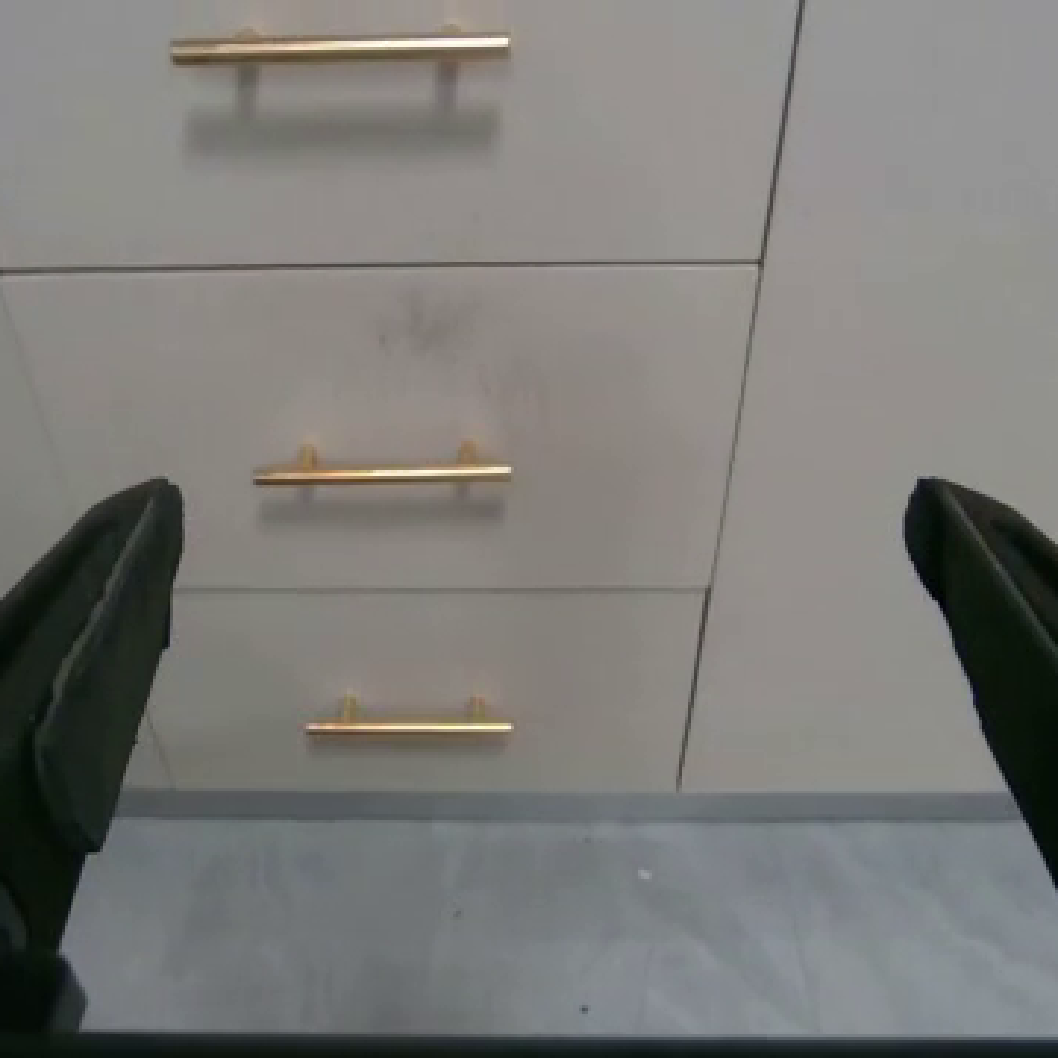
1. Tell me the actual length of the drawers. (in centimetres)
40.6
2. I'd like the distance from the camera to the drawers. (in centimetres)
57.1
